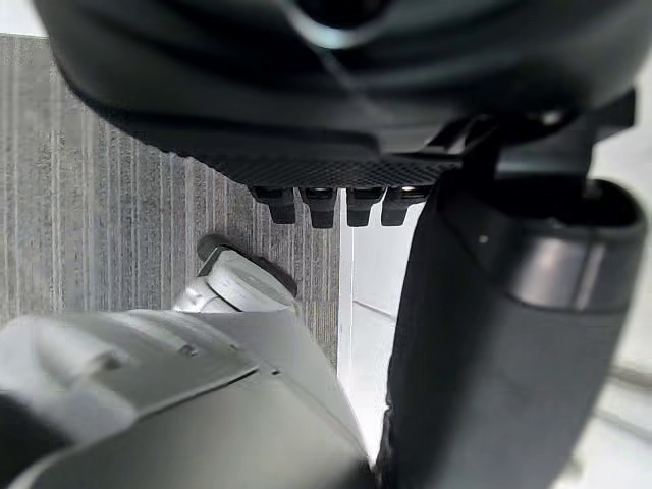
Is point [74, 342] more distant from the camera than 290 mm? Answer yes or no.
no

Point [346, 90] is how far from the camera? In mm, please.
about 45 mm

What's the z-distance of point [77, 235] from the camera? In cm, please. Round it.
about 52 cm

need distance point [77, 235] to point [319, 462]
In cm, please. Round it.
about 61 cm

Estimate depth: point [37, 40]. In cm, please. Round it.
about 49 cm

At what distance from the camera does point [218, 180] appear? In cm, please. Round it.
about 57 cm

